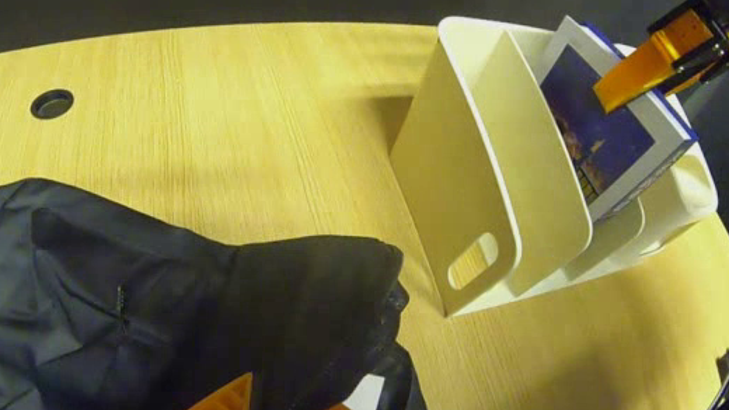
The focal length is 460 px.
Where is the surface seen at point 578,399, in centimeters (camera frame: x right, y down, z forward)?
(24.9, 23.3, 41.3)

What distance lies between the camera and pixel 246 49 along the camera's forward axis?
1.897 feet

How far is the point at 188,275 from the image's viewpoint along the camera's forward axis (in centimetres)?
33.2

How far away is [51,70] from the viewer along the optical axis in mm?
479

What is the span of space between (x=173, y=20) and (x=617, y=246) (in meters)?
0.64

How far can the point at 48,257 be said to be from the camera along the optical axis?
29.6 centimetres

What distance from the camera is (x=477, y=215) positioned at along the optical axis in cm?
36.6

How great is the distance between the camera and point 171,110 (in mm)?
487

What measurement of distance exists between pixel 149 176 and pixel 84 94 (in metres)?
0.18

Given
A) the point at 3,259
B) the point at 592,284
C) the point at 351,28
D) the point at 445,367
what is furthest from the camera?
the point at 351,28

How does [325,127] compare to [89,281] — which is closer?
[89,281]

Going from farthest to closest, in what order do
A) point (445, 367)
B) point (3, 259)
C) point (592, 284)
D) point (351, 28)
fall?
point (351, 28), point (592, 284), point (445, 367), point (3, 259)

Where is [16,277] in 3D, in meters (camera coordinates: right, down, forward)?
(-0.275, 0.068, 0.275)

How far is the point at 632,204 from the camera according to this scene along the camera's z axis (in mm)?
405

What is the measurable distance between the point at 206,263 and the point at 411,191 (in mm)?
237

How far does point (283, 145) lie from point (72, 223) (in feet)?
0.83

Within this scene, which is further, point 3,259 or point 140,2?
point 140,2

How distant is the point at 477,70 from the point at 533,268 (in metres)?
0.24

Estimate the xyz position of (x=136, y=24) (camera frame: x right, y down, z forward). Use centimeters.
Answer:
(-30.2, -29.1, 51.8)

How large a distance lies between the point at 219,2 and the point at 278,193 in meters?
0.33

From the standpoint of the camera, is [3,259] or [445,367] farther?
[445,367]

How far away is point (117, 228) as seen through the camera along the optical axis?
0.33 metres

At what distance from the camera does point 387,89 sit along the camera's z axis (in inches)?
23.42
